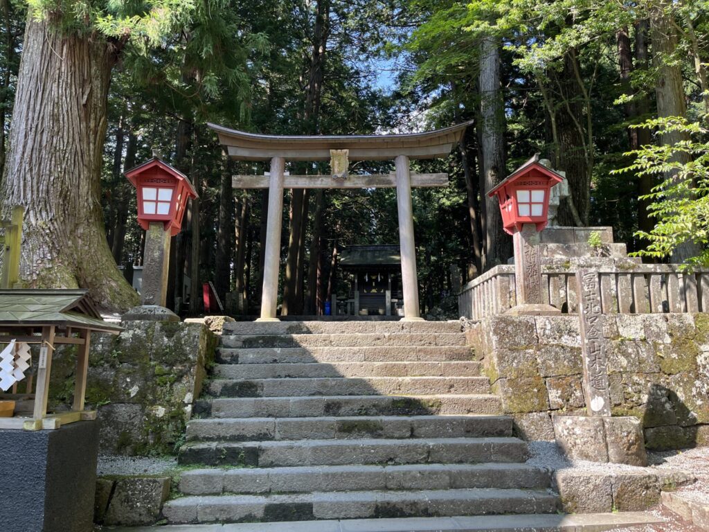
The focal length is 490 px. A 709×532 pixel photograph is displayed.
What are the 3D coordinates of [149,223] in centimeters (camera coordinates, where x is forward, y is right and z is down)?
(555, -231, -48)

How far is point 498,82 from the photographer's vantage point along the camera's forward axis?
11.9 metres

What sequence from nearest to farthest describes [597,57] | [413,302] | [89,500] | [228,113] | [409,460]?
1. [89,500]
2. [409,460]
3. [413,302]
4. [228,113]
5. [597,57]

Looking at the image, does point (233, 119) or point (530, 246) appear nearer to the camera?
point (530, 246)

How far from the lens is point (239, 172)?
650 inches

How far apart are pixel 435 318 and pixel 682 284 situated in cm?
792

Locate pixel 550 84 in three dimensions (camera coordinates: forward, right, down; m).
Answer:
(11.23, 4.46, -4.13)

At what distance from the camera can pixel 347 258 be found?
19.5 meters

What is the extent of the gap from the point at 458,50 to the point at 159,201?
7414 mm

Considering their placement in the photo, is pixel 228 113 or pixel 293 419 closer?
pixel 293 419

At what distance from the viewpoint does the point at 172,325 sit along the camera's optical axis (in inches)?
202

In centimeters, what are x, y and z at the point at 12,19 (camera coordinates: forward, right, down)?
(1345, -933, -672)

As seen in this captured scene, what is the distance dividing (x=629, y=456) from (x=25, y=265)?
6738mm

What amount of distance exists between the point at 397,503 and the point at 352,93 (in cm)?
1640

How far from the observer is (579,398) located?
504 centimetres

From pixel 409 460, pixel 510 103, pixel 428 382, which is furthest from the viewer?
pixel 510 103

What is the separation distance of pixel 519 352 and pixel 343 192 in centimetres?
1735

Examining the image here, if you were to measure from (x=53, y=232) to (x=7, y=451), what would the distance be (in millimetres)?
3735

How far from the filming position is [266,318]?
708 cm

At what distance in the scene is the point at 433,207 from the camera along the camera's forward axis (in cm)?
2000

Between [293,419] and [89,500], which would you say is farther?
[293,419]

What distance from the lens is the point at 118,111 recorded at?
13.2 metres

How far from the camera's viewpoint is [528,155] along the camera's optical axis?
628 inches
